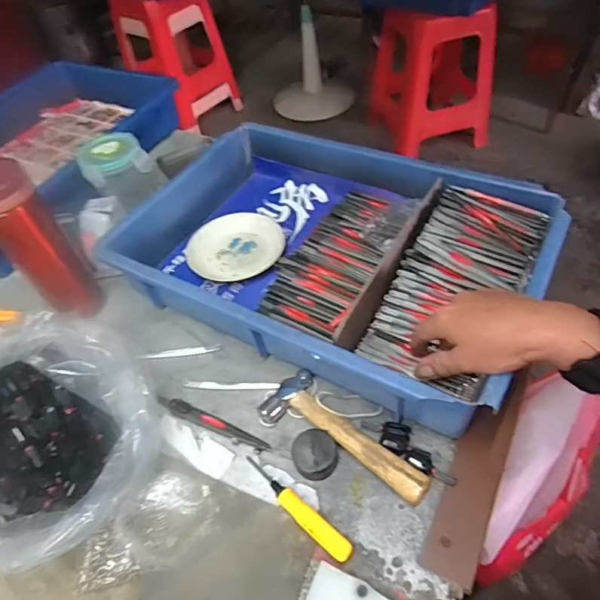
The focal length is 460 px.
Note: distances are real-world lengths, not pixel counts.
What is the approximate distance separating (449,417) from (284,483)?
151 millimetres

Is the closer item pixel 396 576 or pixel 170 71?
pixel 396 576

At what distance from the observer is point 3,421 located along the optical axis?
0.390m

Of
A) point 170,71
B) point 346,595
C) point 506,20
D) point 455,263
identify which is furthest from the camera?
point 506,20

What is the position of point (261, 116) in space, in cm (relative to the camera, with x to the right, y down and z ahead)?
(-18.6, -87.9, 221.6)

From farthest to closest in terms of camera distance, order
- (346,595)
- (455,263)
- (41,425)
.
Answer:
(455,263) > (41,425) > (346,595)

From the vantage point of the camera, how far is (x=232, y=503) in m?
0.381

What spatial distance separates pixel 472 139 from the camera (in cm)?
189.1

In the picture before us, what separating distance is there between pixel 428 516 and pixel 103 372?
30.0cm

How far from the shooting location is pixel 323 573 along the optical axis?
0.342 metres

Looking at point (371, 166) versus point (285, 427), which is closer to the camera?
point (285, 427)

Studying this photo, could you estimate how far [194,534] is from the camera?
1.214ft

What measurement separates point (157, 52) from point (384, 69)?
880 mm

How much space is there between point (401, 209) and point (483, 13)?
1.416m

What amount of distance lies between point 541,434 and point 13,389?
2.466 ft

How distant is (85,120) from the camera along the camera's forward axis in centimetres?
85.4

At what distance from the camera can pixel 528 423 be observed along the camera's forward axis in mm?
758

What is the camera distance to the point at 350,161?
609 mm

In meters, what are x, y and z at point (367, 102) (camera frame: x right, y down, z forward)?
(0.296, -0.865, 2.031)

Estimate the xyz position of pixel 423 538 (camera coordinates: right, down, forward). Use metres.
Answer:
(0.095, 0.182, 0.354)

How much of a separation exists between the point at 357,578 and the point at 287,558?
5.5cm

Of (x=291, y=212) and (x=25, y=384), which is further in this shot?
(x=291, y=212)

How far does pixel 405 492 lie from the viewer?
36.4 cm
